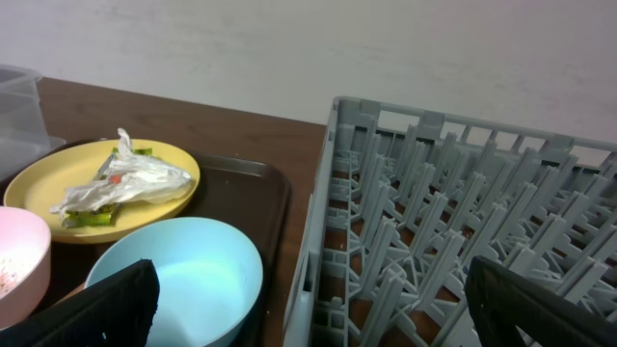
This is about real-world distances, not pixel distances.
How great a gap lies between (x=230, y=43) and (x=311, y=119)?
0.195m

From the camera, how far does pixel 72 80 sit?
0.617m

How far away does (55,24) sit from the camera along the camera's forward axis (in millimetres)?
566

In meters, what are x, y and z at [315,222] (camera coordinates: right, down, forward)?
(0.007, 0.034, 0.215)

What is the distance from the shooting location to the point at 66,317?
2.45 inches

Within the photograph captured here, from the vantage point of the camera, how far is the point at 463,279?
301 mm

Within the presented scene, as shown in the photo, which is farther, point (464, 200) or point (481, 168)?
point (481, 168)

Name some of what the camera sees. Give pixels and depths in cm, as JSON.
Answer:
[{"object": "brown serving tray", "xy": [260, 193], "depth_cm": 39.7}]

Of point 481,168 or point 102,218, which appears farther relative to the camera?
point 481,168

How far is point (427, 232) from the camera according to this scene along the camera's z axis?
0.992ft

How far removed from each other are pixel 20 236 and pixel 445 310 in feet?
1.185

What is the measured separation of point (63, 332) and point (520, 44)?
632 mm

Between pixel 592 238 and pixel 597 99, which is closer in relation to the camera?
pixel 592 238

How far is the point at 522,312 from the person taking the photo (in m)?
0.072

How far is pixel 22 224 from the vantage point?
0.819 ft

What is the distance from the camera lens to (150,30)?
21.64 inches

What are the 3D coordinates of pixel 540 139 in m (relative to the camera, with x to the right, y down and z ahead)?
(0.353, -0.049, 0.466)

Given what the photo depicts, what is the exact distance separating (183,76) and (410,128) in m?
0.419
